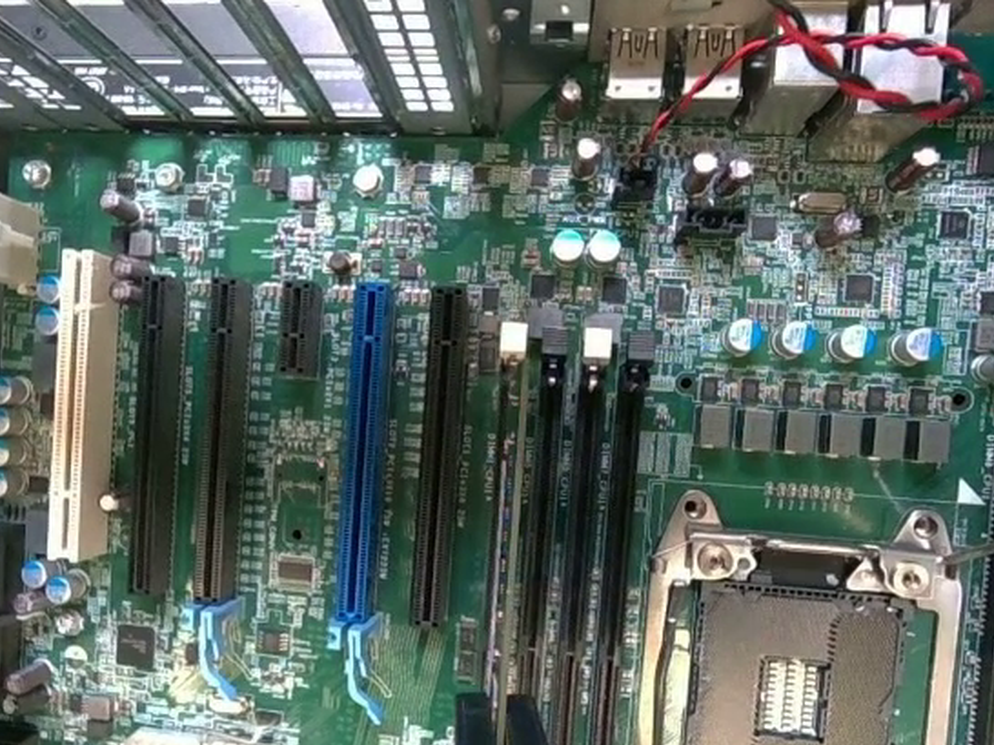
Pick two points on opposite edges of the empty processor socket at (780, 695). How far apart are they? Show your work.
Actual span ≈ 4.8 cm
Edge pixels: (695, 687), (889, 706)
Apparent span = sqrt((889 - 695)^2 + (706 - 687)^2) = 195 px
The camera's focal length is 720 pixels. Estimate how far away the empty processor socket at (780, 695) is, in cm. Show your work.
Distance from the camera = focal length * actual span / apparent span = 720 * 4.8 / 195 = 17.7 cm
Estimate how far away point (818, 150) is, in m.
0.179
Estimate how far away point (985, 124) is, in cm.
17.6
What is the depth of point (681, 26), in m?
0.169
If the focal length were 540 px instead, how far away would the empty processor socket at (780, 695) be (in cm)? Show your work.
Distance from the camera = focal length * actual span / apparent span = 540 * 4.8 / 195 = 13.3 cm
